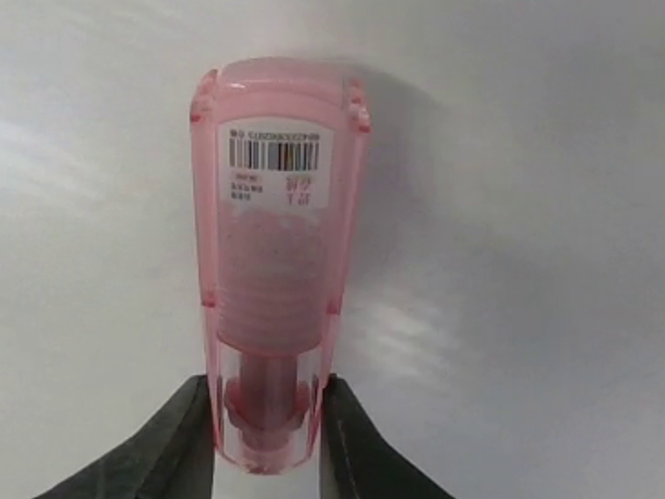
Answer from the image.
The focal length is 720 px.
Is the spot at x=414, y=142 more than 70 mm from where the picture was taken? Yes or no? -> yes
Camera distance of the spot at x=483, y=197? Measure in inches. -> about 5.8 in
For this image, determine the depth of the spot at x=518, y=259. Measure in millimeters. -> about 153 mm
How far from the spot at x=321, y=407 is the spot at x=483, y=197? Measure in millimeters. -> about 53 mm
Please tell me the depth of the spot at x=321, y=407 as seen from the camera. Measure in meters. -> about 0.138 m
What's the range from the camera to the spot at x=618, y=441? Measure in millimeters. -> about 175 mm
